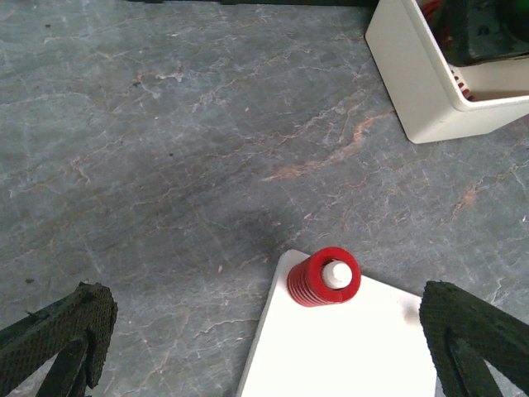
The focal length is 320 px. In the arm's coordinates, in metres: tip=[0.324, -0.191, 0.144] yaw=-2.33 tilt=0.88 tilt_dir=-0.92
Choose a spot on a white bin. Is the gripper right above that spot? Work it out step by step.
White bin: at (434, 112)
Going straight down, the gripper lands at: (236, 332)
Error right in the picture ≈ 0.147 m
Error up in the picture ≈ 0.162 m
Picture right, in the arm's axes = (cos(yaw), sin(yaw)) = (cos(-2.33), sin(-2.33)) = (-0.688, -0.725)
Picture up, in the arm's axes = (-sin(yaw), cos(yaw)) = (0.725, -0.688)
Move = error right × picture right + error up × picture up = 0.147 × (-0.688, -0.725) + 0.162 × (0.725, -0.688) = (0.016, -0.218) m
New position = tip + move = (0.324, -0.191) + (0.016, -0.218) = (0.340, -0.409) m
Distance to move = √(0.016² + (-0.218)²) = 0.219 m
Lined up (within 0.02 m)? 0.219 ≥ 0.02, so no
